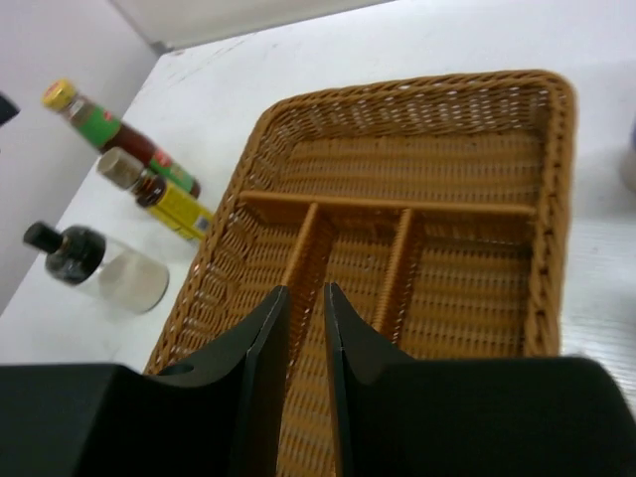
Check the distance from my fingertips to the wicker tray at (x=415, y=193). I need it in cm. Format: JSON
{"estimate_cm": 23.9}
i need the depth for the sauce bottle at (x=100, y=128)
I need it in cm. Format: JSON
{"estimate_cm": 39.8}
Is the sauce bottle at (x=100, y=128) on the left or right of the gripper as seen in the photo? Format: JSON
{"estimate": "left"}
